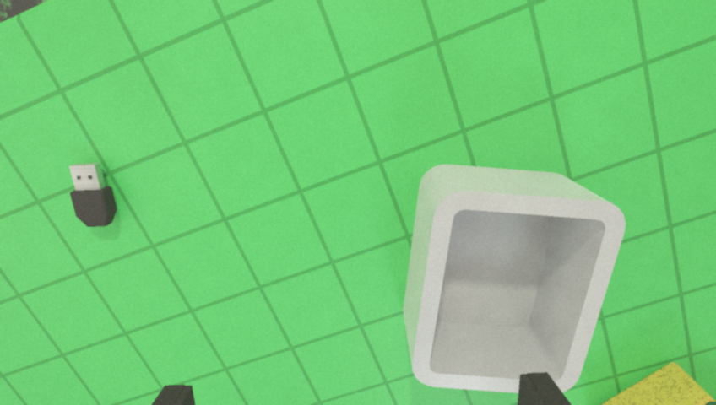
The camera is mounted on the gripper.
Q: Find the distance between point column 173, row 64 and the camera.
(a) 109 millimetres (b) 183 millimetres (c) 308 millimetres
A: b
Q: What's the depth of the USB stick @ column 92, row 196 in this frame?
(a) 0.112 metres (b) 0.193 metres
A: b
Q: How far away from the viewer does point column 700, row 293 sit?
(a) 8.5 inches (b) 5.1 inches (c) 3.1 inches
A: a
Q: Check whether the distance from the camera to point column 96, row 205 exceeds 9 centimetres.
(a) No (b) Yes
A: b
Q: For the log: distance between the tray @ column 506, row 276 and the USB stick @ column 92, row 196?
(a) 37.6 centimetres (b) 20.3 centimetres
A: b
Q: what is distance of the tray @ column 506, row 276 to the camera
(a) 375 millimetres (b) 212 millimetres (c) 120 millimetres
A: b
